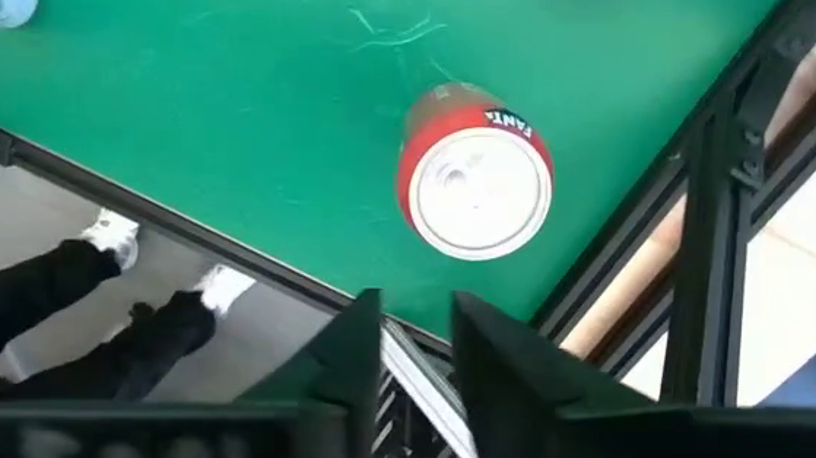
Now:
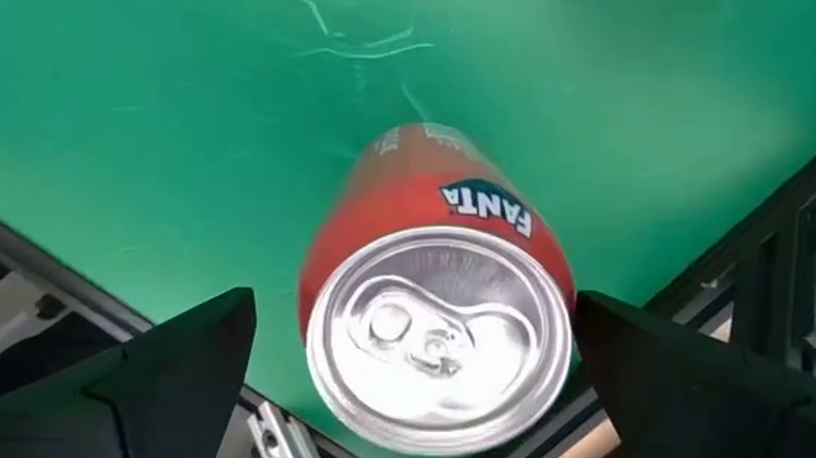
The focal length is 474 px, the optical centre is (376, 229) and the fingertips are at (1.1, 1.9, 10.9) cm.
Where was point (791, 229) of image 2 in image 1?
[724, 105]
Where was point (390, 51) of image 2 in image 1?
[418, 35]
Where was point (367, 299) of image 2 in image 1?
[442, 174]
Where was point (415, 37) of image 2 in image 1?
[432, 21]
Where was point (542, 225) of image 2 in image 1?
[535, 132]
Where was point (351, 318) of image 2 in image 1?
[436, 186]
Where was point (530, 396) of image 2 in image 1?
[535, 215]
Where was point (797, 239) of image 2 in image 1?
[727, 111]
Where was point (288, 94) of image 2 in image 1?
[351, 77]
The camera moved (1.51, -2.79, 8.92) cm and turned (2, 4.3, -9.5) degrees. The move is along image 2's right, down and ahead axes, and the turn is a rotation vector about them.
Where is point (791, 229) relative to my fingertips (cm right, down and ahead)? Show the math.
Same point in image 1: (724, 105)
Lens distortion: small
Without the rotation = (724, 105) rotated by (-2, -4.3, 9.5) degrees = (683, 181)
Shift in x = 683 − 791 = -108 px
Pixels from centre = 683 − 376 = 307 px
Depth = (focal length × move right − pixels from centre × move ahead) ÷ shift = (474 × 1.51 − 307 × 8.92) ÷ (-108) = (715.74 − 2738.44) ÷ (-108) = -2022.7 ÷ (-108) = 18.7 cm
Right of the camera ≈ 16.6 cm
Down from the camera ≈ 0.0 cm
From the fingertips = (right, down, depth) − fingertips = (16.6, 0.0, 18.7) − (1.1, 1.9, 10.9) = (15.5, -1.9, 7.8) cm
Between the fingers? no
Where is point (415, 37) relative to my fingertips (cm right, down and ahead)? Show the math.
Same point in image 1: (432, 21)
Lens distortion: small
Without the rotation = (432, 21) rotated by (-2, -4.3, 9.5) degrees = (427, 51)
Shift in y = 51 − 37 = 14 px
Pixels from centre = 51 − 229 = -178 px
Depth = (focal length × move down − pixels from centre × move ahead) ÷ shift = (474 × (-2.79) − (-178) × 8.92) ÷ 14 = (-1322.46 − (-1587.76)) ÷ 14 = 265.3 ÷ 14 = 18.9 cm
Right of the camera = (x − centre x) × depth ÷ focal length = (415 − 376) × 18.9 ÷ 474 = 1.6 cm
Down from the camera = (y − centre y) × depth ÷ focal length = (37 − 229) × 18.9 ÷ 474 = -7.7 cm
From the fingertips = (right, down, depth) − fingertips = (1.6, -7.7, 18.9) − (1.1, 1.9, 10.9) = (0.5, -9.6, 8.0) cm
Between the fingers? no
